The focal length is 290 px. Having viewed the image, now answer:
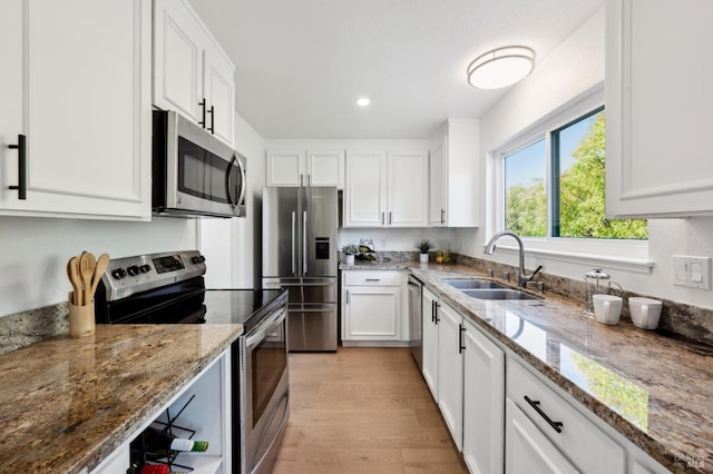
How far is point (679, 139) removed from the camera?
75cm

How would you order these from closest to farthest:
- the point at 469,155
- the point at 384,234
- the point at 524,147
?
the point at 524,147 < the point at 469,155 < the point at 384,234

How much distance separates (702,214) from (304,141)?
10.8 feet

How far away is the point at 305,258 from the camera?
10.00ft

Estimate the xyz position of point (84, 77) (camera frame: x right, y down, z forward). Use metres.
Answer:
(-0.79, -0.46, 0.85)

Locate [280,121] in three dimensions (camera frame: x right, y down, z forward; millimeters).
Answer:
(-756, -1143, 2912)

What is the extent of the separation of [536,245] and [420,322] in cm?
109

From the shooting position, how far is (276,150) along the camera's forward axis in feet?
11.3

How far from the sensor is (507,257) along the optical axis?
2.37 m

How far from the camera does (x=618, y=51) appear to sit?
3.00ft

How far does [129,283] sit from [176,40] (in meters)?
1.09

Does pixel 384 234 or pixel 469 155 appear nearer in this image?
pixel 469 155

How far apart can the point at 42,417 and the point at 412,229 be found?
357 cm

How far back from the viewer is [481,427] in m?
1.29

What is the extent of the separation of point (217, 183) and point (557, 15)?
1.90 metres

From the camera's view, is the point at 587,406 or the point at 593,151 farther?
the point at 593,151

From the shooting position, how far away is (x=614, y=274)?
4.52 feet

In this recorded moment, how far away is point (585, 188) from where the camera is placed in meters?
1.73

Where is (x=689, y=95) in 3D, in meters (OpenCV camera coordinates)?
(0.83, -0.35, 0.73)

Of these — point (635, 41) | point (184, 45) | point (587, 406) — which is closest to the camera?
point (587, 406)

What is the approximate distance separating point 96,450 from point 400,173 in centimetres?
340

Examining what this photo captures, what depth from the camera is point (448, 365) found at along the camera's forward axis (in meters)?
1.78

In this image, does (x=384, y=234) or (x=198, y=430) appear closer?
(x=198, y=430)
